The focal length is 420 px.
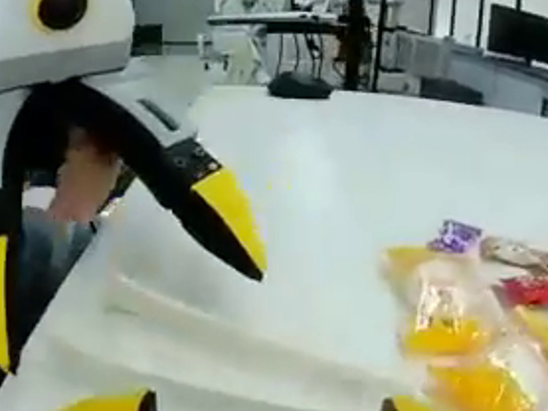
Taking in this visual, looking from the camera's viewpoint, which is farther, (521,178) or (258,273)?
(521,178)

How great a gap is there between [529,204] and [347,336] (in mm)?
239

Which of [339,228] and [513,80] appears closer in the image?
[339,228]

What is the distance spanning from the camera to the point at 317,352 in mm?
165

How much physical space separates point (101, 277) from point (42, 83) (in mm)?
103

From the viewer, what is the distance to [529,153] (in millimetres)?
458

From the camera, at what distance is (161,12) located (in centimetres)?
506.7

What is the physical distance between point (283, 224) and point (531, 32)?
295.7 cm

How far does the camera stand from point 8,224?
12.8cm

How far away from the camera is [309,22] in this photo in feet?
2.727

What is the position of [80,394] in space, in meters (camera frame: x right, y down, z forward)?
(-0.073, 0.072, 0.135)

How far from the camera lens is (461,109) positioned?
2.164ft

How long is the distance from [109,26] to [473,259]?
0.762 ft

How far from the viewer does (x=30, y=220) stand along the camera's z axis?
0.430m

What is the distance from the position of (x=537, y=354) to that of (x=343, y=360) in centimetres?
8.2

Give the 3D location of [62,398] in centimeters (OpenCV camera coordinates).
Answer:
(-8.0, 7.3, 13.1)

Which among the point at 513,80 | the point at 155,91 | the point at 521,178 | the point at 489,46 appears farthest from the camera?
the point at 489,46

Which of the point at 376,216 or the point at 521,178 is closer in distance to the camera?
the point at 376,216

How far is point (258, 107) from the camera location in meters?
0.550

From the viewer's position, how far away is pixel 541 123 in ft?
2.120

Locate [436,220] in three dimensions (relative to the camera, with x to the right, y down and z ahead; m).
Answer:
(0.113, 0.010, 0.276)

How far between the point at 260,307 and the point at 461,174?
0.855 ft

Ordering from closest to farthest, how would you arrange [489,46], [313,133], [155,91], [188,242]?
[155,91] → [188,242] → [313,133] → [489,46]
